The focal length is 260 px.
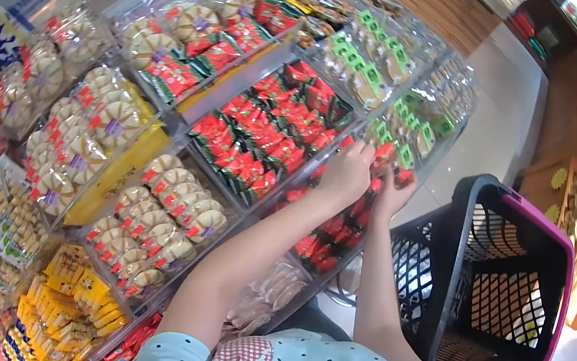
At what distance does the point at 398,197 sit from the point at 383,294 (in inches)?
7.10

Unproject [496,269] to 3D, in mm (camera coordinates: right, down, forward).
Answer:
(756, 303, 690)

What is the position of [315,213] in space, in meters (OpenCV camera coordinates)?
(0.039, 0.047, 0.371)

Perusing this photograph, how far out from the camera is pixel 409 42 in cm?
54.8

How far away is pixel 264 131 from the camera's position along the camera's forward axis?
0.481 metres

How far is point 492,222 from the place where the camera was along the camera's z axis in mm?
474

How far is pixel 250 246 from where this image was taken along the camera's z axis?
34.8 cm

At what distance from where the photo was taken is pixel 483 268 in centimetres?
73.4

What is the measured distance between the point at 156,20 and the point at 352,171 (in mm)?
446

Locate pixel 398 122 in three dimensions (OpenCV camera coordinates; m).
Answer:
(0.303, -0.162, 0.674)

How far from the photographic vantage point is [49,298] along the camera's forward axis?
302 mm

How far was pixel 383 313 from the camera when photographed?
1.160ft

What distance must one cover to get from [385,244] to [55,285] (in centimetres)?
63.5

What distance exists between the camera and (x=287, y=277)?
52.1 centimetres

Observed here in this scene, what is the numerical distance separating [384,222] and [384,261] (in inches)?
2.83

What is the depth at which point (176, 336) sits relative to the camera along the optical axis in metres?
0.217

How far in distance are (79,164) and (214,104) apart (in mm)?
276
